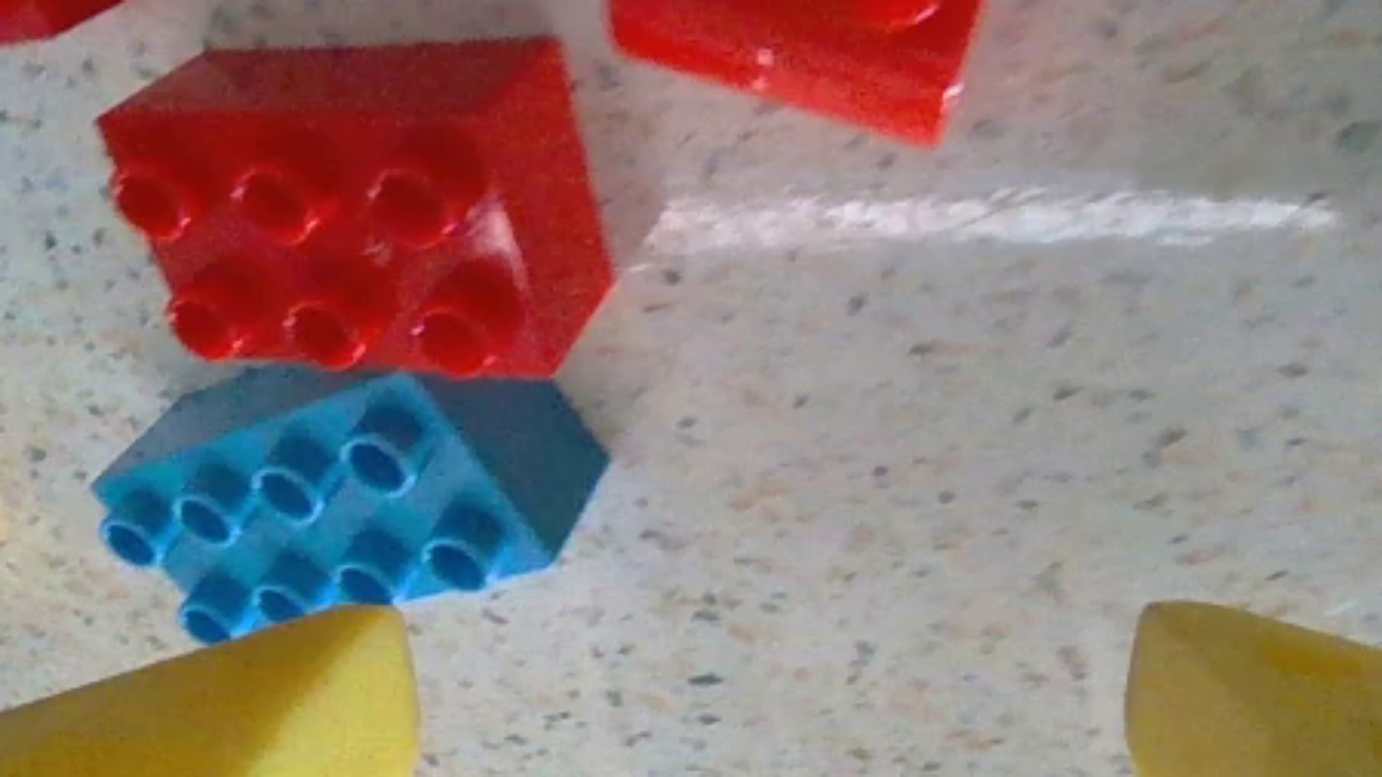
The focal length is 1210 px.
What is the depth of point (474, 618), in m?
0.186
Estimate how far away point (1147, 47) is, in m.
0.113
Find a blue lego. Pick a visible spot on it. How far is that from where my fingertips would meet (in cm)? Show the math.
Where the fingertips would meet: at (768, 664), depth ≈ 9.3 cm
Blue lego: at (351, 499), depth ≈ 14.9 cm
Forward = object depth − fingertip depth = 14.9 − 9.3 = 5.6 cm
Right of the fingertips ≈ -5.1 cm
Down from the fingertips ≈ 0.0 cm
Total distance = √(forward² + right² + down²) = √(5.6² + (-5.1)² + 0.0²) = 7.6 cm
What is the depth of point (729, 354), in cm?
14.6
